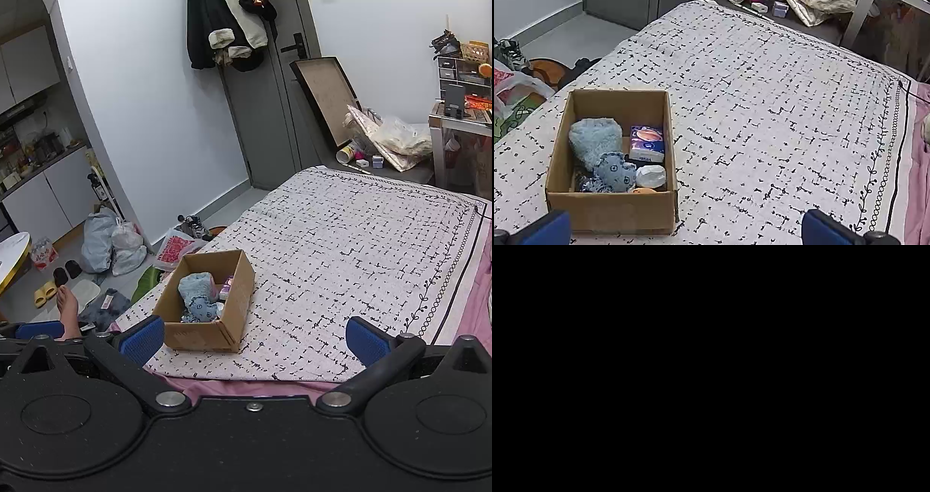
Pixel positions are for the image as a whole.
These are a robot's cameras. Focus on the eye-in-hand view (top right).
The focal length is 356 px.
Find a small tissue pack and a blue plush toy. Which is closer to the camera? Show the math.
Small tissue pack: pixel (647, 143), depth ≈ 53.1 cm
Blue plush toy: pixel (615, 172), depth ≈ 46.2 cm
Compare the depths: 46.2 < 53.1
Closer to the camera: blue plush toy
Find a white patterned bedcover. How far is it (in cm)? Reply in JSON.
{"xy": [786, 105], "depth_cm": 68.6}
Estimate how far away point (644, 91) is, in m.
0.538
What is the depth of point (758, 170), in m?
0.552
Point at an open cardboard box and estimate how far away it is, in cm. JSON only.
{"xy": [611, 213], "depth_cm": 41.4}
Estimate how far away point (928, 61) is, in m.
1.058
